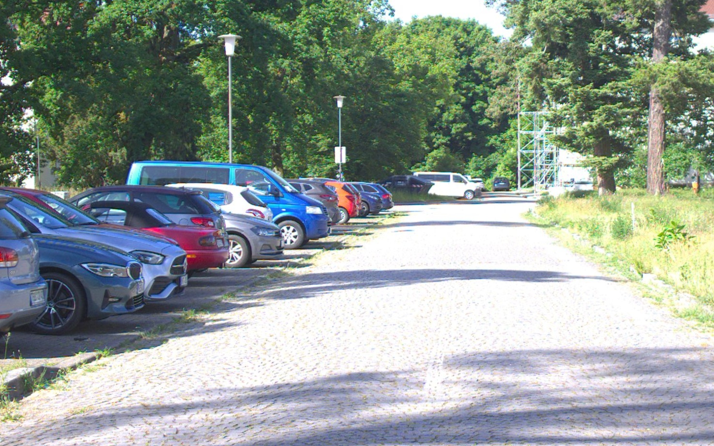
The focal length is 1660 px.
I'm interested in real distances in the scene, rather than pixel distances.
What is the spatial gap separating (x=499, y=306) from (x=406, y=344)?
4.35 metres

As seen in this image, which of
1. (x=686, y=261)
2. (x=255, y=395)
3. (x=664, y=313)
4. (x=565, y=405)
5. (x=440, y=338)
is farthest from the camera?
(x=686, y=261)

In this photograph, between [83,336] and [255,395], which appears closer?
[255,395]

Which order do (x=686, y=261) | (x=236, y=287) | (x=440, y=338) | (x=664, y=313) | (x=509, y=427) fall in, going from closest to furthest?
(x=509, y=427) < (x=440, y=338) < (x=664, y=313) < (x=236, y=287) < (x=686, y=261)

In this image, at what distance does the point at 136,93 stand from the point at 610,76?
22214 millimetres

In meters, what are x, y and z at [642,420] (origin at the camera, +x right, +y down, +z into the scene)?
(1.84, 1.26, 10.67)

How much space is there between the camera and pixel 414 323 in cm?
1773

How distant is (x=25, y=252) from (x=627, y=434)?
6.47 meters

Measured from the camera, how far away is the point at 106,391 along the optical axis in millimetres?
12772

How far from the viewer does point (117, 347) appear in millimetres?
15742

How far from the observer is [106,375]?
45.2 ft

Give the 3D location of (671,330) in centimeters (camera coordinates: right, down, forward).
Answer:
(325, 110, 1707)

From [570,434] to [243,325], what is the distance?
28.3 feet

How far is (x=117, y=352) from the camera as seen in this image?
15.3m

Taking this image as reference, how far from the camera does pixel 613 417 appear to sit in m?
10.7

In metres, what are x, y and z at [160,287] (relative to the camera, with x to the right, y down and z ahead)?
(-2.28, 0.74, 19.32)

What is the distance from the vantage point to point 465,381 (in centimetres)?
1267

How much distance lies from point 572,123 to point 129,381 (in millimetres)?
66512

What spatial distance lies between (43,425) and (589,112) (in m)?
68.4

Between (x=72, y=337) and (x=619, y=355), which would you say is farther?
(x=72, y=337)

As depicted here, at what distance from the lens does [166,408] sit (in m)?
11.4

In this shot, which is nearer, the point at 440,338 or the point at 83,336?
the point at 440,338

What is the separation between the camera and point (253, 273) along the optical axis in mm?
28462
